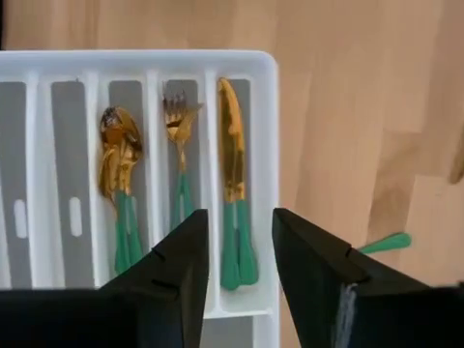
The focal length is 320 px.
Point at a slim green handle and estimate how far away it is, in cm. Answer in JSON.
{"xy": [398, 241], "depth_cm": 37.9}
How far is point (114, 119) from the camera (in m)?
0.309
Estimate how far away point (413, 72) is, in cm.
35.9
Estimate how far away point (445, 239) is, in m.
0.383
